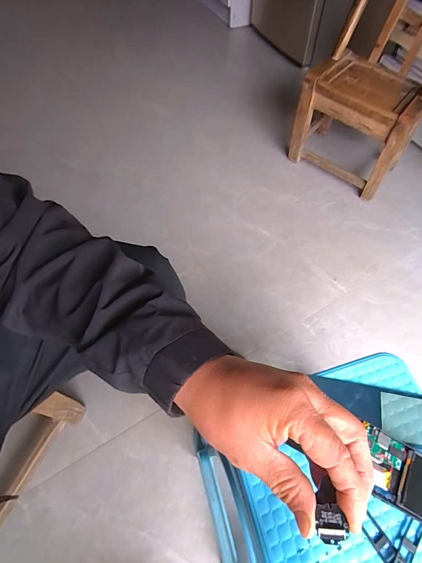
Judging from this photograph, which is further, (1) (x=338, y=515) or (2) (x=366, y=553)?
(2) (x=366, y=553)

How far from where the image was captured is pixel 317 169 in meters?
1.245

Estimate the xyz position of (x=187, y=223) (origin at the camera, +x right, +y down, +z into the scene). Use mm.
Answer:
(-72, -200, 1152)

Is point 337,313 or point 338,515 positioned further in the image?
point 337,313

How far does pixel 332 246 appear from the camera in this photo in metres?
1.087

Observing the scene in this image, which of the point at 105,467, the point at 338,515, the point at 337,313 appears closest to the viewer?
the point at 338,515

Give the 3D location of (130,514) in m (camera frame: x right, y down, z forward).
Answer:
(-0.172, 0.519, 0.718)

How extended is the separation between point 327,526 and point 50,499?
77.6cm

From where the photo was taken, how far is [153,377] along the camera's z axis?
0.819 ft

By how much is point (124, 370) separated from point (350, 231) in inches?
41.93

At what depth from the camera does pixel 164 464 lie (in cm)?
75.7

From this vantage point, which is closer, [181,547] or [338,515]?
[338,515]

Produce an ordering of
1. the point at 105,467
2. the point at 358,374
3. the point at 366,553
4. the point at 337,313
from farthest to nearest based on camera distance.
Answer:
the point at 337,313 → the point at 105,467 → the point at 358,374 → the point at 366,553

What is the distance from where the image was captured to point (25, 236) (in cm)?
30.9

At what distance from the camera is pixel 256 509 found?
334mm

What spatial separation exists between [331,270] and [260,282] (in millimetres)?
250

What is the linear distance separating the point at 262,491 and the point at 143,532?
0.518 m

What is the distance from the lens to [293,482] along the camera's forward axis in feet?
0.652

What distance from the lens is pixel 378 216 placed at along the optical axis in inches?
44.65

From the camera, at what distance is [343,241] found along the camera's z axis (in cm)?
110.1

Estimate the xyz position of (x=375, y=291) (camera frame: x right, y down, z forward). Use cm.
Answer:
(54.6, 3.1, 98.0)

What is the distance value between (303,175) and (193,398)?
48.44 inches

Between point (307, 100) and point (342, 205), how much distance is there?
382mm
